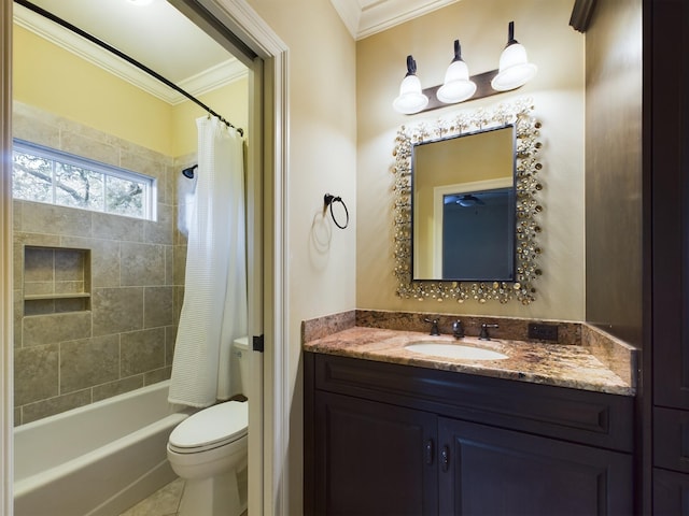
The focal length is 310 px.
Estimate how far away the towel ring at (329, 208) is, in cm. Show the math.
Edge pixels: (323, 196), (349, 222)
Real size ≈ 18.1 cm
Size in the image = √((349 - 323)² + (222 - 196)²) = 37 px
Depth = focal length · real size / size in the image = 310 · 18.1 / 37 = 151.6 cm
